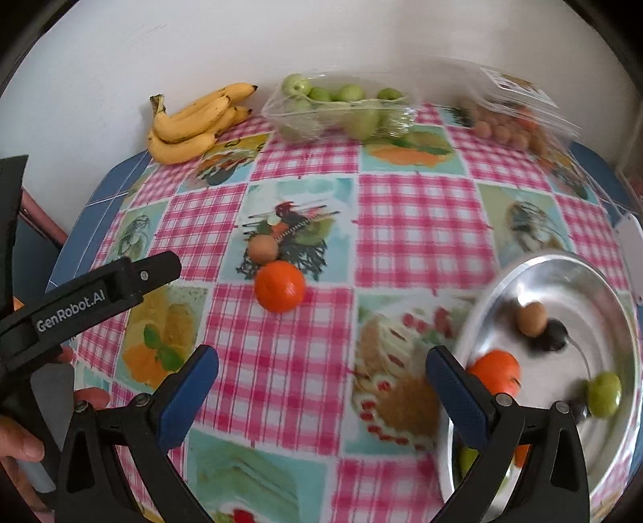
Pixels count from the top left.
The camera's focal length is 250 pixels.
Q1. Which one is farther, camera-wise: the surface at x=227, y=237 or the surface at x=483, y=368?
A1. The surface at x=227, y=237.

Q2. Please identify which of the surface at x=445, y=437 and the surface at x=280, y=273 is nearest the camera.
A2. The surface at x=445, y=437.

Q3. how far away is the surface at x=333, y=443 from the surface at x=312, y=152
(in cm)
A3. 28.8 cm.

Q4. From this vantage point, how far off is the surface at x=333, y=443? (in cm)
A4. 13.8 cm.

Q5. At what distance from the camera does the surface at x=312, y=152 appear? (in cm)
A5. 26.5 cm.

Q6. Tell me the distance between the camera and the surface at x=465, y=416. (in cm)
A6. 6.6 cm.

